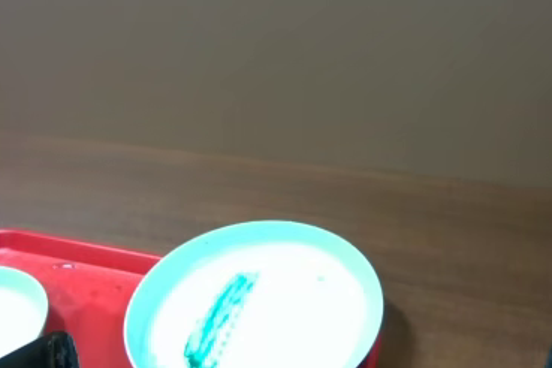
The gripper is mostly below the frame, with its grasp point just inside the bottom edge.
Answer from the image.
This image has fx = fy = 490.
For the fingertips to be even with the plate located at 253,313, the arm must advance 0.216m.
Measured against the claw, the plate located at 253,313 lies left.
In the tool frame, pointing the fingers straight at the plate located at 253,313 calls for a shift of 0.045m left and 0.172m down.
